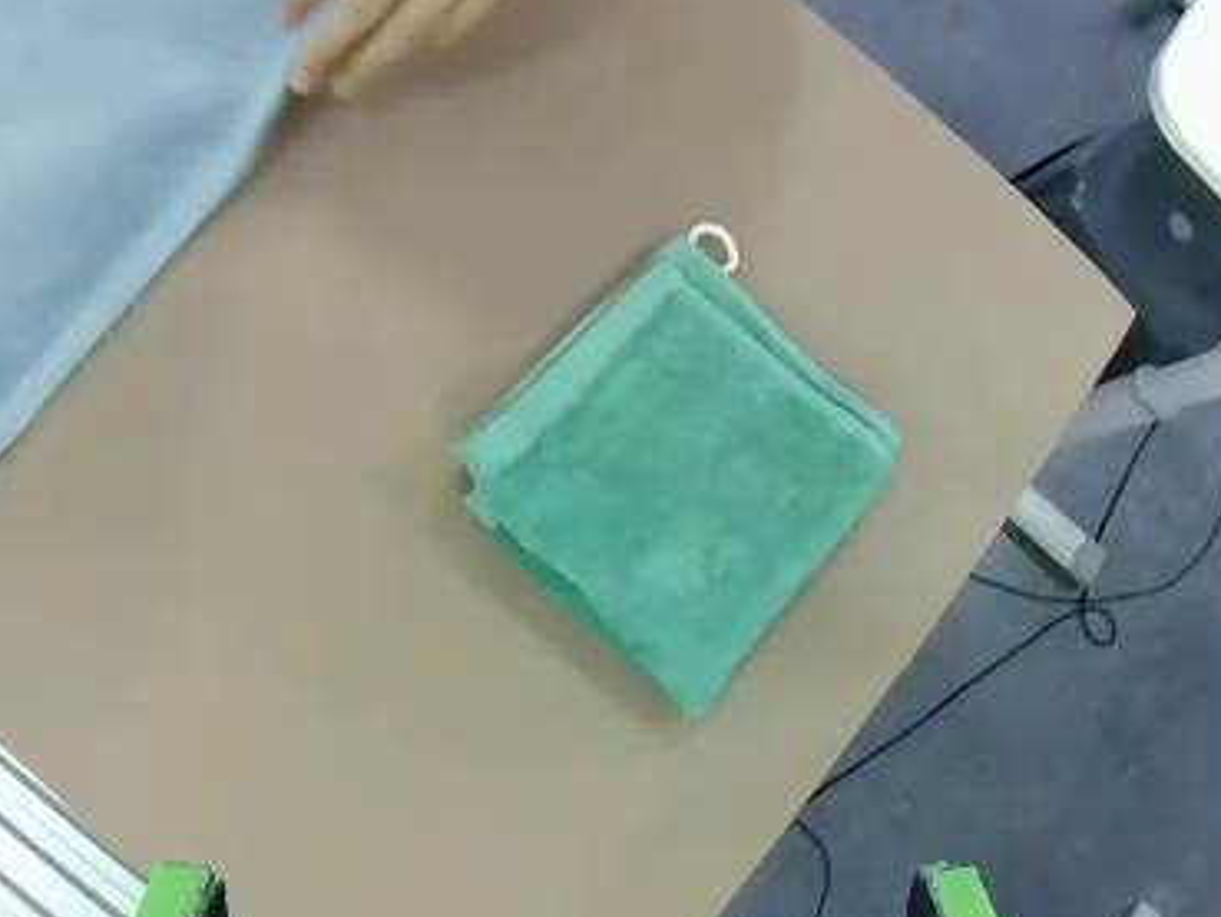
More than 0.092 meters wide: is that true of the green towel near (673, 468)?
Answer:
yes
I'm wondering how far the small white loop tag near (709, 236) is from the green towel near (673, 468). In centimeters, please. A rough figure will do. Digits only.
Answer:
14
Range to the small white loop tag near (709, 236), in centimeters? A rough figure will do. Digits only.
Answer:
63
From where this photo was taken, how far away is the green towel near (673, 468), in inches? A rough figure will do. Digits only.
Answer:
23
